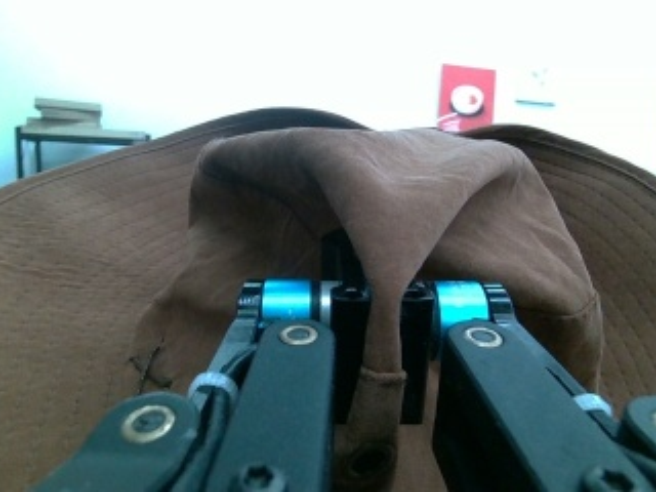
Prompt: Which of these is closer to the viewer: the surface at <80, 76> or the surface at <454, 60>?
Response: the surface at <80, 76>

Prompt: Which of these is closer to the viewer: the surface at <411, 322> or the surface at <484, 365>?
Response: the surface at <484, 365>

Prompt: distance camera the surface at <162, 21>
Answer in feet.
Response: about 9.2ft

Prompt: How far off is the surface at <42, 103> from whoever took this picture (feet)?
Response: about 8.8ft

Prompt: Compute the depth of the surface at <193, 35> in camera coordinates. Answer in feet.
Response: about 9.4ft

